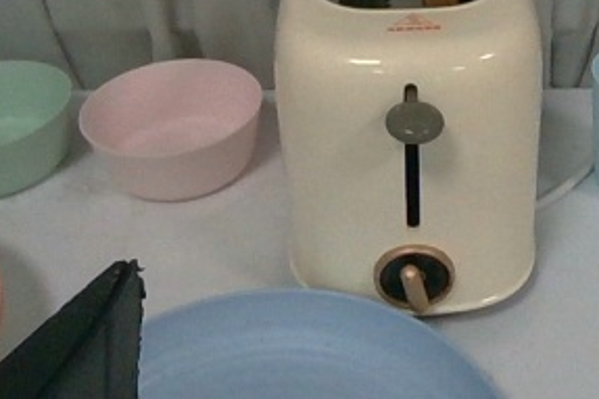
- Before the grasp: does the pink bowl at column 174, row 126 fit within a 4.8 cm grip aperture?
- no
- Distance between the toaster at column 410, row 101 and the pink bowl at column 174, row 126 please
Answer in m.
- ~0.283 m
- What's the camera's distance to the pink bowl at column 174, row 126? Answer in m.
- ~0.584 m
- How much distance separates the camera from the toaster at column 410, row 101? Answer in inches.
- ~13.8 in
